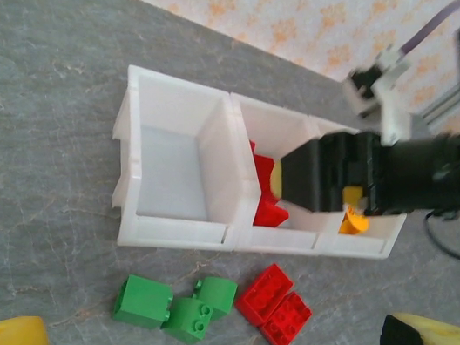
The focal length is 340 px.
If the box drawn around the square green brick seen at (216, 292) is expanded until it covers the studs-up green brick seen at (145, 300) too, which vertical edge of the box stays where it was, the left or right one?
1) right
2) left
1
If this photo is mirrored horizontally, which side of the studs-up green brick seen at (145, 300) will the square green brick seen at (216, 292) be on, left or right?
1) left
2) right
1
